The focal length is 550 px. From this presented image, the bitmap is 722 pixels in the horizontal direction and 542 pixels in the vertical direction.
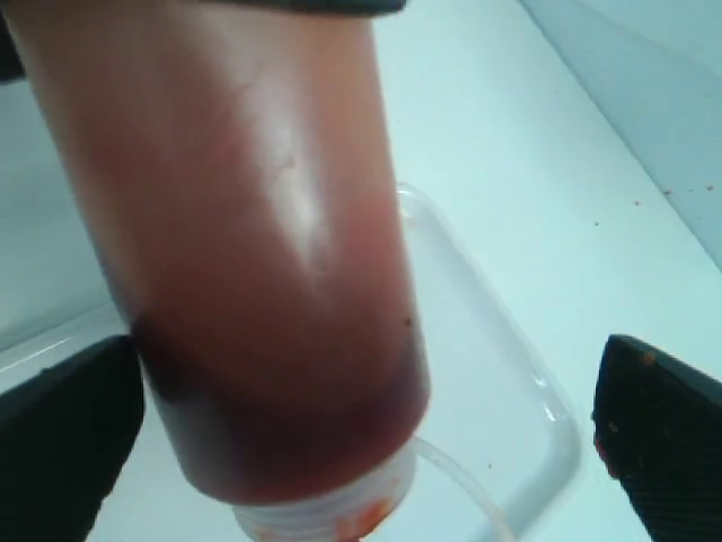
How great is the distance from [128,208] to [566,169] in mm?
369

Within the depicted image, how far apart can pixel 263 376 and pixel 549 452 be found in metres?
0.256

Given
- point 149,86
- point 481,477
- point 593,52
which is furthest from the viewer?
point 593,52

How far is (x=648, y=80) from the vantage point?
15.89 inches

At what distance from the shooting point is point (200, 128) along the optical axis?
86 millimetres

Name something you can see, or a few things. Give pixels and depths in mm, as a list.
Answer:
- bottle [249,250]: 92 mm

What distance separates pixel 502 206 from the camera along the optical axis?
0.366 metres

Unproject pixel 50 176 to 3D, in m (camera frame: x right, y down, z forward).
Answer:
(-0.142, -0.032, 0.257)

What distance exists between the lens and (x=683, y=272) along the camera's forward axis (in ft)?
1.349

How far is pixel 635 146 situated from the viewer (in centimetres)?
43.5

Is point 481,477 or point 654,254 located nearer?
point 481,477

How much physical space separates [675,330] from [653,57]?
0.624 ft

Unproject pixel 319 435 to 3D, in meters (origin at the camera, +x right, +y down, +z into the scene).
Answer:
(-0.007, 0.035, 0.103)

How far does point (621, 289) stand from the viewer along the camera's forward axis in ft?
1.245

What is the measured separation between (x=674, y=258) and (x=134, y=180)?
421 mm

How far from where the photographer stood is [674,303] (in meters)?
0.396

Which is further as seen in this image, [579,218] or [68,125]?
[579,218]

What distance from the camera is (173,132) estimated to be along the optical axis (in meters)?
0.086
